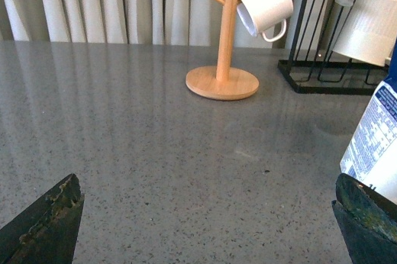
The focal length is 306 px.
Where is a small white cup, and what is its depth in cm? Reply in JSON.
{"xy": [265, 8], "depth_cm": 45.2}
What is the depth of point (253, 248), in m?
0.252
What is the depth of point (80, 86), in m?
0.522
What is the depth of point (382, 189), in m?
0.269
